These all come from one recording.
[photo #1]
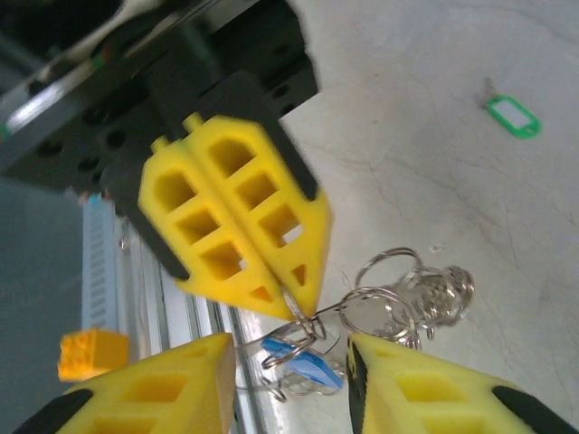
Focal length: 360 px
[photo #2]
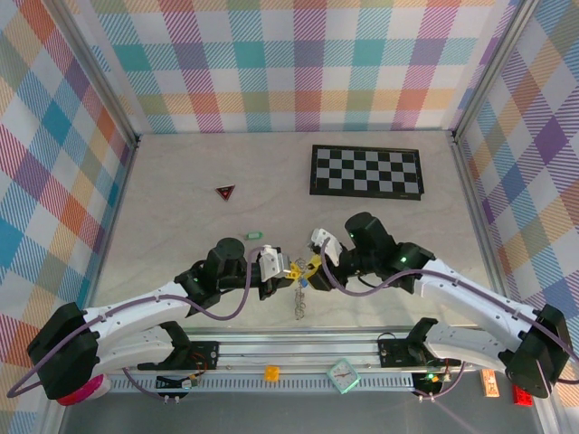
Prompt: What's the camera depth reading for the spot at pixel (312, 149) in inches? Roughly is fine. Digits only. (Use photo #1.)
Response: 14

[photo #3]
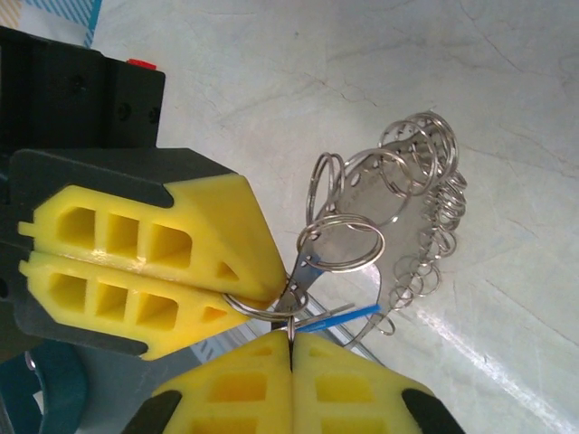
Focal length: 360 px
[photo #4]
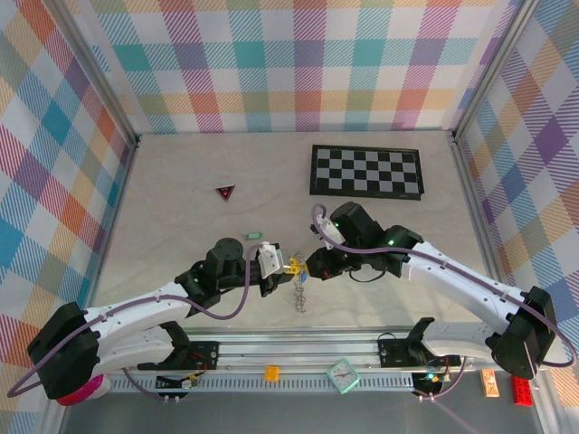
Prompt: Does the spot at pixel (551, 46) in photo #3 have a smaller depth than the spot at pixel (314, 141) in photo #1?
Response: Yes.

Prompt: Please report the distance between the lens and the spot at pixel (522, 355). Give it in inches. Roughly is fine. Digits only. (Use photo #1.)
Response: 9

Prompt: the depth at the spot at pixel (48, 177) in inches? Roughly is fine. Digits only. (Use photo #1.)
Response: 4

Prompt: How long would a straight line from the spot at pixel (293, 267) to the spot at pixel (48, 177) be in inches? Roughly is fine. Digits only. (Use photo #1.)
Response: 3

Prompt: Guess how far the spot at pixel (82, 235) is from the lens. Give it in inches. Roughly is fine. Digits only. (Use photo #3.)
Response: 4

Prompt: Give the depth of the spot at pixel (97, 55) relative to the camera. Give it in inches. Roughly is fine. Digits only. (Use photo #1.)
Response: 4

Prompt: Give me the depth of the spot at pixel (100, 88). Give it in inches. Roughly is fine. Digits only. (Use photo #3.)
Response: 5

